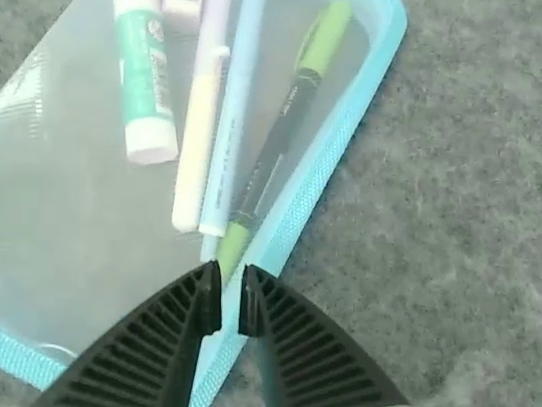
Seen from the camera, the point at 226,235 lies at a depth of 19.1 cm.
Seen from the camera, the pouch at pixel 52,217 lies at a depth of 18.4 cm.
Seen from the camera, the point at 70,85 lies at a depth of 20.1 cm.
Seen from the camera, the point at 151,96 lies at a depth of 19.7 cm.
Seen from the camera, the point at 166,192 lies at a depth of 19.2 cm.
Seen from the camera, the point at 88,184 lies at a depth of 19.0 cm.
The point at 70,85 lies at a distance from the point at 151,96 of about 3.7 cm.
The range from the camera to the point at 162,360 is 9.3 cm.
